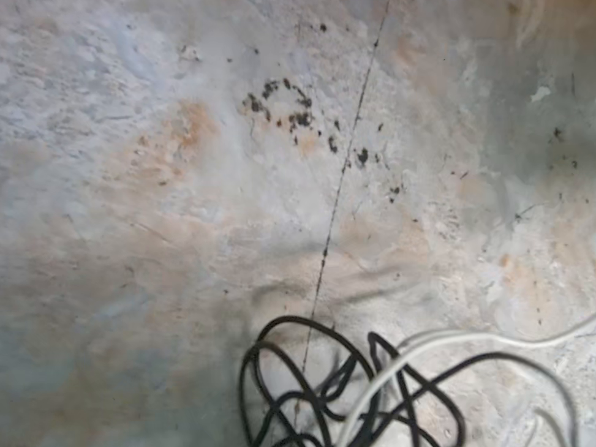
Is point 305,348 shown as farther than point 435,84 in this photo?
No

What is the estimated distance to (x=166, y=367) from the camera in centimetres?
11.2

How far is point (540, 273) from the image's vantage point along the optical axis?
0.153m

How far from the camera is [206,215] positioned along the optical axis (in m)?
0.121

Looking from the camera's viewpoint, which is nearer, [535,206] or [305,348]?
[305,348]

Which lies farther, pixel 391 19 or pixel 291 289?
pixel 391 19

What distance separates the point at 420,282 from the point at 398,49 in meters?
0.076

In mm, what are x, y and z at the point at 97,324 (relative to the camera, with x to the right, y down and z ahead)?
(-51, 25, 109)

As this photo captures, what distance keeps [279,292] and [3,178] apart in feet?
0.242

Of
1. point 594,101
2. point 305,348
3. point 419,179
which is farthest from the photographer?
point 594,101

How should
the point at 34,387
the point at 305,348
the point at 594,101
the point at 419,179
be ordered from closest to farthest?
the point at 34,387 < the point at 305,348 < the point at 419,179 < the point at 594,101

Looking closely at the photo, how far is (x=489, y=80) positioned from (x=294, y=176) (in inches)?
3.43

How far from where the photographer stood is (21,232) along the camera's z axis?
10.8 cm

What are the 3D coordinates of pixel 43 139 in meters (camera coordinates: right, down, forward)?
(-0.064, -0.019, 0.113)

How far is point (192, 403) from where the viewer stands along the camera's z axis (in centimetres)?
11.2

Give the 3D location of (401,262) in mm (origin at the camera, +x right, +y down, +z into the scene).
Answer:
(35, 13, 137)

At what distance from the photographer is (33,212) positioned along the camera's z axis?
4.31 inches

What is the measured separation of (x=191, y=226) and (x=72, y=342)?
41 mm

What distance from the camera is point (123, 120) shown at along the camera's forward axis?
0.391 feet

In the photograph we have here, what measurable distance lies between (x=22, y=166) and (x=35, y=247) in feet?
0.062

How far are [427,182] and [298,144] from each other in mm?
48

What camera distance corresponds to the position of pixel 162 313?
11.4 cm

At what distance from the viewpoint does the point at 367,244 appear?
0.134m
